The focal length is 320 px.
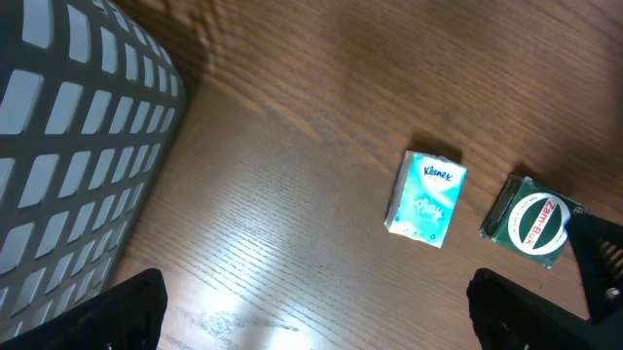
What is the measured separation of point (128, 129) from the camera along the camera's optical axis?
20.1cm

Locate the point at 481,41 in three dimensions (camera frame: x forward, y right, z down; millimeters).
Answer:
(290, 154, -125)

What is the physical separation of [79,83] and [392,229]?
0.239 meters

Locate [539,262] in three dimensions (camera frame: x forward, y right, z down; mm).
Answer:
(281, 202, 78)

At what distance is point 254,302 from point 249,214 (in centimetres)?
9.2

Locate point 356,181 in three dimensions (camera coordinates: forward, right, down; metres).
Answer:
(0.307, 0.041, 0.005)

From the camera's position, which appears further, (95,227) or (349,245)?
(349,245)

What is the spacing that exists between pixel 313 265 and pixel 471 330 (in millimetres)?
172

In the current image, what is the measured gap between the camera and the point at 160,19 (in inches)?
11.87

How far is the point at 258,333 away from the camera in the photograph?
0.326m

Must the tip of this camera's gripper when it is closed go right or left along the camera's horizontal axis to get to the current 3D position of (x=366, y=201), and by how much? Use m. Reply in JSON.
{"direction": "right", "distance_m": 0.052}

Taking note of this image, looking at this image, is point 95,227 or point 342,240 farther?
point 342,240

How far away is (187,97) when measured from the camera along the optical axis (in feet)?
1.004

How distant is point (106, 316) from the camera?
74 mm

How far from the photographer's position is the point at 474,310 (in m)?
0.090

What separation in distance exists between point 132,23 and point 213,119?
4.88 inches

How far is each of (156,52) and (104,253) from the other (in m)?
0.168

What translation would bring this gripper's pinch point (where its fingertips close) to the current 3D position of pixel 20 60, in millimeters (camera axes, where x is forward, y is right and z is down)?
(14, -101, -74)

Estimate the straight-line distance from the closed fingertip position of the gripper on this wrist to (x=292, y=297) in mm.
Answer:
243

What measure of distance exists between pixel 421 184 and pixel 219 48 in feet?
0.742

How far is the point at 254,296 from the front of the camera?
0.322 meters

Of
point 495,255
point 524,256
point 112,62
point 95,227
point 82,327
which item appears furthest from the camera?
point 495,255

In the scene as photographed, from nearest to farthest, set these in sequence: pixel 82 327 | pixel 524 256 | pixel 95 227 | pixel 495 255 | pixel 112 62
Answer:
pixel 82 327 → pixel 112 62 → pixel 95 227 → pixel 524 256 → pixel 495 255

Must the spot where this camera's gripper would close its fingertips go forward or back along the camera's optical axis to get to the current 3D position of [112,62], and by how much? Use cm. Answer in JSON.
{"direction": "forward", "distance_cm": 6.3}

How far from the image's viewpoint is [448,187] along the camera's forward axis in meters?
0.275

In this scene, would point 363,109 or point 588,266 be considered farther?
point 363,109

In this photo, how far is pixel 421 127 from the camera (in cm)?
29.9
